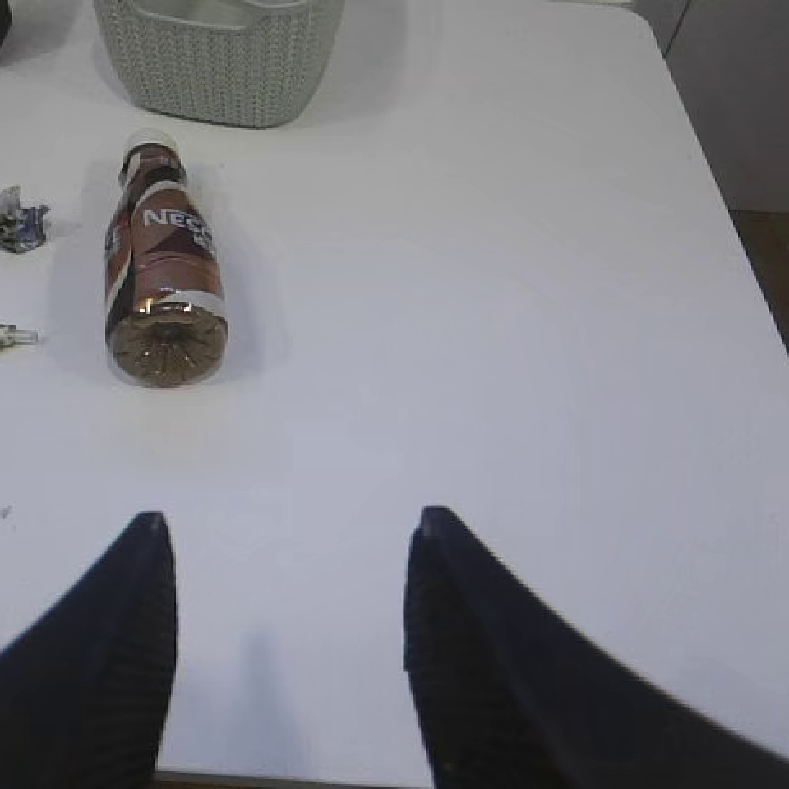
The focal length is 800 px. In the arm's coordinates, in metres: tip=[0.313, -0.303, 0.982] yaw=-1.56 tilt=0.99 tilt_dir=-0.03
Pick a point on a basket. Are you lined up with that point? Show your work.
Basket: at (217, 66)
Spot straight below the gripper: (250, 739)
Offset right in the picture ≈ -0.022 m
Offset up in the picture ≈ 0.375 m
Picture right, in the arm's axes = (cos(yaw), sin(yaw)) = (cos(-1.56), sin(-1.56)) = (0.011, -1.000)
Picture up, in the arm's axes = (-sin(yaw), cos(yaw)) = (1.000, 0.011)
Move = offset right × picture right + offset up × picture up = -0.022 × (0.011, -1.000) + 0.375 × (1.000, 0.011) = (0.375, 0.026) m
Target = tip + move = (0.313, -0.303) + (0.375, 0.026) = (0.688, -0.277) m
Distance to move = √(0.375² + 0.026²) = 0.376 m
Lined up (within 0.02 m)? 0.376 ≥ 0.02, so no
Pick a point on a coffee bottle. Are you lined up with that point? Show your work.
Coffee bottle: at (160, 262)
Spot straight below the gripper: (250, 739)
Offset right in the picture ≈ -0.044 m
Offset up in the picture ≈ 0.198 m
Picture right, in the arm's axes = (cos(yaw), sin(yaw)) = (cos(-1.56), sin(-1.56)) = (0.011, -1.000)
Picture up, in the arm's axes = (-sin(yaw), cos(yaw)) = (1.000, 0.011)
Move = offset right × picture right + offset up × picture up = -0.044 × (0.011, -1.000) + 0.198 × (1.000, 0.011) = (0.198, 0.046) m
Target = tip + move = (0.313, -0.303) + (0.198, 0.046) = (0.511, -0.257) m
Distance to move = √(0.198² + 0.046²) = 0.203 m
Lined up (within 0.02 m)? 0.203 ≥ 0.02, so no
